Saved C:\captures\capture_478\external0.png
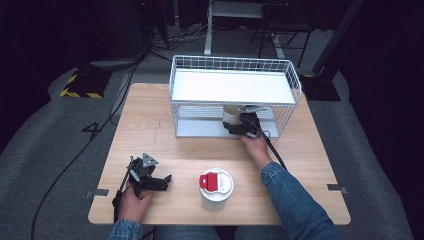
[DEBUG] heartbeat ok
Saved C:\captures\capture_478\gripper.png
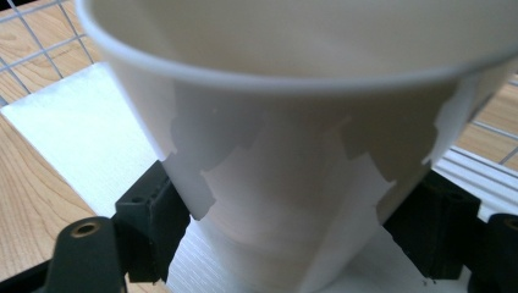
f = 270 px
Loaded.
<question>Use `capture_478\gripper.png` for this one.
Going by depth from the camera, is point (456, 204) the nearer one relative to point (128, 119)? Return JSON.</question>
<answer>{"estimate": true}</answer>
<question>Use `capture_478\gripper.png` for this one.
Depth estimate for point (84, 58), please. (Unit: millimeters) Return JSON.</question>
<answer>{"estimate_mm": 252}</answer>
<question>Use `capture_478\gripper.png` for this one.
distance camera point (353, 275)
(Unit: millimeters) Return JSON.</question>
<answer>{"estimate_mm": 109}</answer>
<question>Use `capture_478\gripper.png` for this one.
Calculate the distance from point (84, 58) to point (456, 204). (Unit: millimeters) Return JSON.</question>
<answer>{"estimate_mm": 301}</answer>
